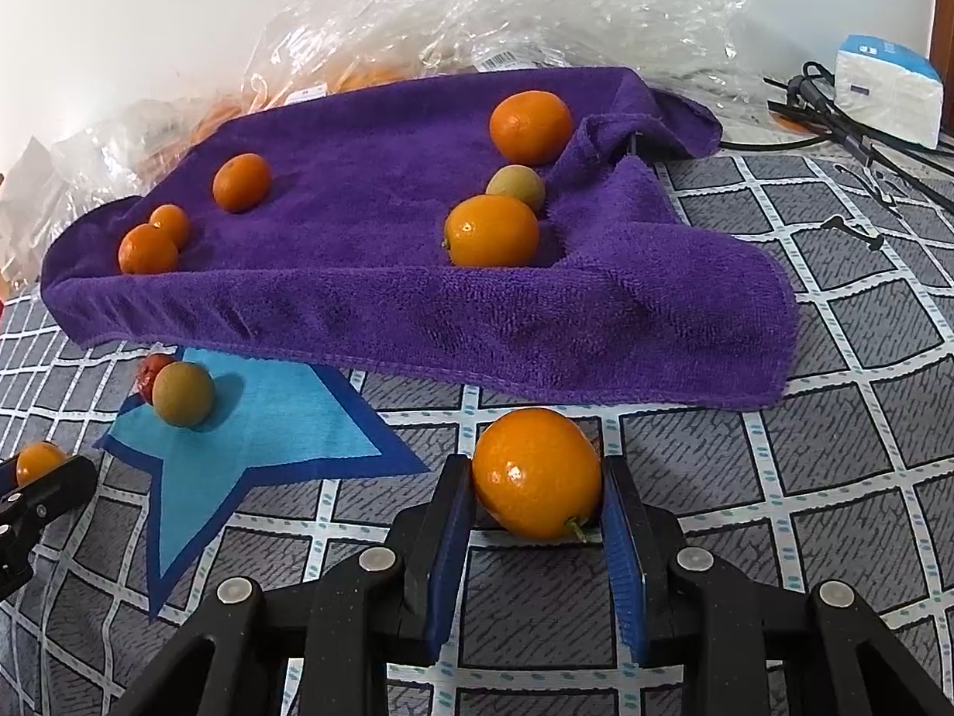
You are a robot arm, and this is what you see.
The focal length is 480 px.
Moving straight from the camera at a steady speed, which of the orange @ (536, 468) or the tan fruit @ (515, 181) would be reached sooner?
the orange
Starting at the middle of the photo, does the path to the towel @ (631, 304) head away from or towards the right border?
towards
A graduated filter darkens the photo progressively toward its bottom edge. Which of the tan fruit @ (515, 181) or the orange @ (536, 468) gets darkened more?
the orange
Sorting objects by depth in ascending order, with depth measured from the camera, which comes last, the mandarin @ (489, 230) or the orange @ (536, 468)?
the mandarin
